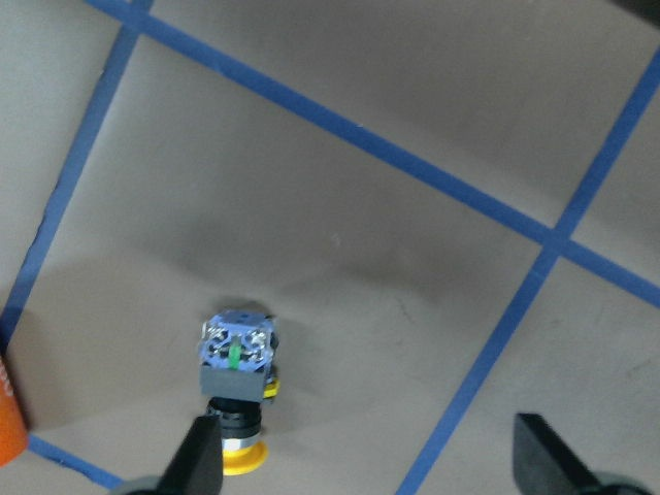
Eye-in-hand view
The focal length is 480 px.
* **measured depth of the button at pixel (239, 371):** 0.23 m
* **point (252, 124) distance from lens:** 0.24 m
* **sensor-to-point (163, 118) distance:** 0.24 m
